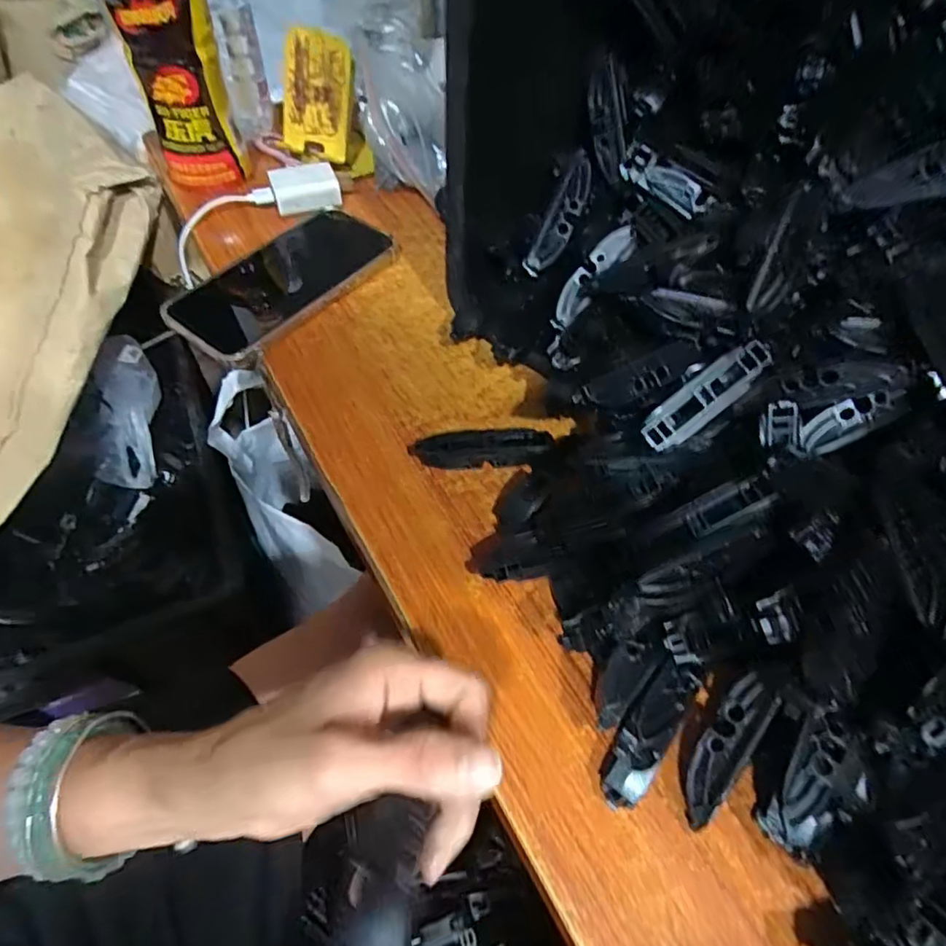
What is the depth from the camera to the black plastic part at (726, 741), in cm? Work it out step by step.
Opposite edges: (767, 674), (686, 816)
Real size across the line of sight ~ 7.0 cm
Size in the image = sqrt((767 - 686)**2 + (816 - 674)**2) = 163 px
Focal length ~ 580 px
Depth = focal length * real size / size in the image = 580 * 7.0 / 163 = 24.9 cm
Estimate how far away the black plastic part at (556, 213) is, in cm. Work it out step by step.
Opposite edges: (587, 153), (531, 277)
Real size across the line of sight ~ 8.4 cm
Size in the image = sqrt((587 - 531)**2 + (277 - 153)**2) = 136 px
Depth = focal length * real size / size in the image = 580 * 8.4 / 136 = 35.8 cm
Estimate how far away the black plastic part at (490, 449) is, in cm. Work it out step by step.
Opposite edges: (407, 449), (555, 443)
Real size across the line of sight ~ 8.9 cm
Size in the image = sqrt((555 - 407)**2 + (449 - 443)**2) = 148 px
Depth = focal length * real size / size in the image = 580 * 8.9 / 148 = 34.9 cm
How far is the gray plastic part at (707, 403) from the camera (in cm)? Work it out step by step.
Opposite edges: (646, 443), (768, 346)
Real size across the line of sight ~ 7.9 cm
Size in the image = sqrt((768 - 646)**2 + (443 - 346)**2) = 156 px
Depth = focal length * real size / size in the image = 580 * 7.9 / 156 = 29.4 cm
